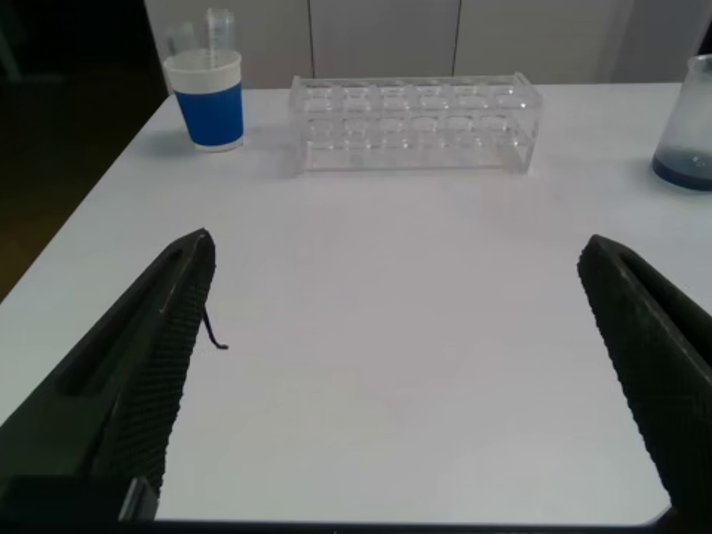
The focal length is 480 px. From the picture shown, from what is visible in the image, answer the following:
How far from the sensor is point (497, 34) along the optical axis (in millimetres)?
1220

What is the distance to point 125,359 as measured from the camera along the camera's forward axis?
0.08m

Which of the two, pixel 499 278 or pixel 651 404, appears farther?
pixel 499 278

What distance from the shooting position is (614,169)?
1.599 feet

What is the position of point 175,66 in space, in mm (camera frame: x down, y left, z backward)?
(-207, 186, -489)

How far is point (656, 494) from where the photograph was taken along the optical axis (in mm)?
244

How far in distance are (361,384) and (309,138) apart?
26.7cm

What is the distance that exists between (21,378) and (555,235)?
1.340 feet

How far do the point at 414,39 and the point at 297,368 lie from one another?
1223mm

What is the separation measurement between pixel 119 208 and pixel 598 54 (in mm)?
1077

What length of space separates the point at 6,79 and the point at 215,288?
11.096 feet

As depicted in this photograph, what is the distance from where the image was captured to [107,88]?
106.76 inches

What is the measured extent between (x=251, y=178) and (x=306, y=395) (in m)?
0.26

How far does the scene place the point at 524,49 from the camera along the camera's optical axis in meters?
1.19

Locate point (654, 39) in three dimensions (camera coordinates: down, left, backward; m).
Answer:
(-0.572, -0.751, -1.198)

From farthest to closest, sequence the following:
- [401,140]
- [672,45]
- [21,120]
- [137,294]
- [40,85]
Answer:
1. [40,85]
2. [21,120]
3. [672,45]
4. [401,140]
5. [137,294]

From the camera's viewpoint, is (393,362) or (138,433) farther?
(393,362)

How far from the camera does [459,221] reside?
421mm

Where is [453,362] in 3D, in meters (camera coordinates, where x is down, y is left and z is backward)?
(0.061, -0.062, -0.308)

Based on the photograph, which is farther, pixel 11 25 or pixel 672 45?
pixel 11 25

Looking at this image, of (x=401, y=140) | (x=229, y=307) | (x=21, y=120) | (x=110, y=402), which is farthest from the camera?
(x=21, y=120)

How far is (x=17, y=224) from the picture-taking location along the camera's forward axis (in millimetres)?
1735

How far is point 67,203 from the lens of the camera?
183.5 cm
